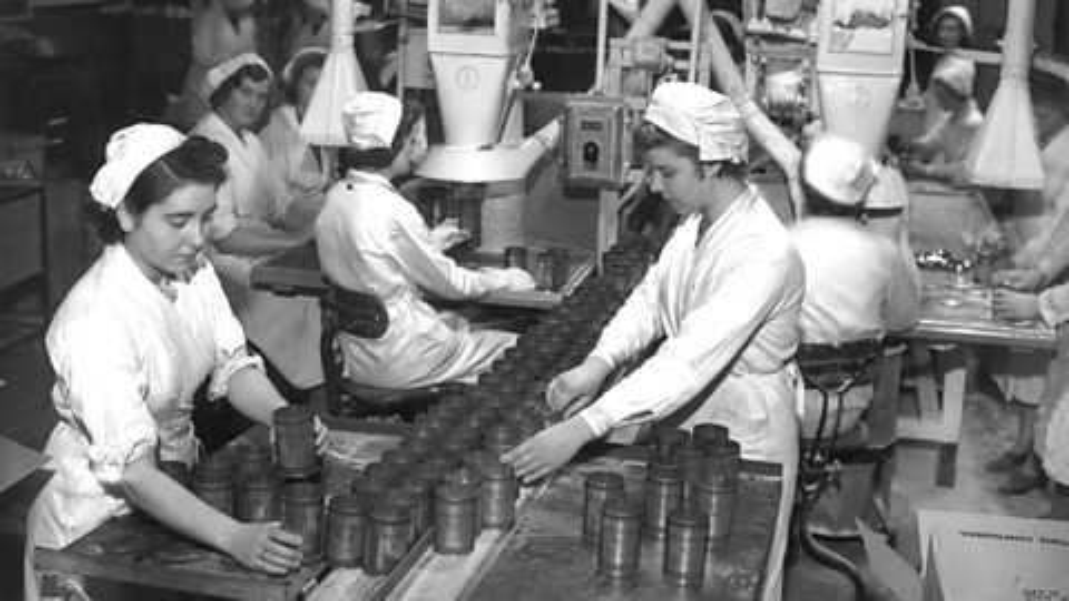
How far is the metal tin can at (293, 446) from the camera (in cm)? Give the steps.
Edges: (291, 404), (298, 480)
Real size ≈ 12.9 cm
Size in pixels = √((298 - 291)² + (480 - 404)²) = 76 px
Focal length ≈ 1450 px
Depth = focal length · real size / size in pixels = 1450 · 12.9 / 76 = 246.1 cm
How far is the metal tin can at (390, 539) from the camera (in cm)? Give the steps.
Edges: (390, 503), (385, 575)
Real size ≈ 10.8 cm
Size in pixels = √((390 - 385)² + (575 - 503)²) = 72 px
Depth = focal length · real size / size in pixels = 1450 · 10.8 / 72 = 217.5 cm
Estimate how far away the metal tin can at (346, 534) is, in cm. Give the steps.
Edges: (349, 492), (342, 568)
Real size ≈ 11.5 cm
Size in pixels = √((349 - 342)² + (568 - 492)²) = 76 px
Depth = focal length · real size / size in pixels = 1450 · 11.5 / 76 = 219.4 cm
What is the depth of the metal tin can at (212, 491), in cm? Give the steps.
Edges: (222, 471), (222, 512)
Real size ≈ 6.6 cm
Size in pixels = 512 - 471 = 41 px
Depth = focal length · real size / size in pixels = 1450 · 6.6 / 41 = 233.4 cm
